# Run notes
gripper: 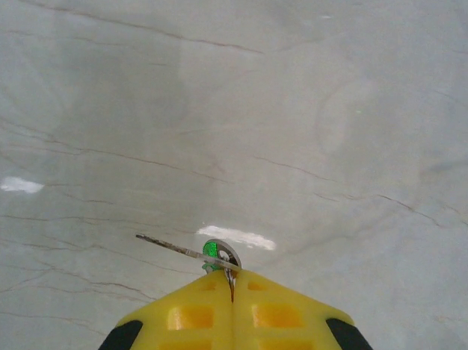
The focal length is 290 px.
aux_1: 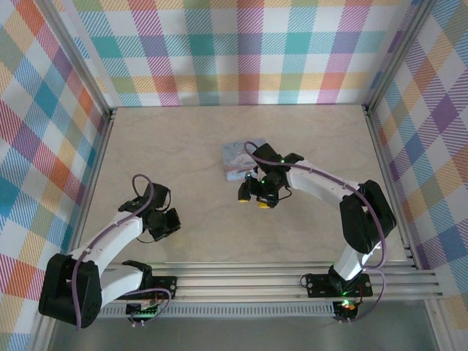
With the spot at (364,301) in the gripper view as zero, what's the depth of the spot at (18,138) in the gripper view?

About -76 mm.

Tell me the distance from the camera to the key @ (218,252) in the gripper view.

I'd say 108 mm.

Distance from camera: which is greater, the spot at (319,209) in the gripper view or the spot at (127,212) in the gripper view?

That would be the spot at (319,209) in the gripper view.

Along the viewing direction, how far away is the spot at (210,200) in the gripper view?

Approximately 106 mm.

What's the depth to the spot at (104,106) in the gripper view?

About 85 mm.

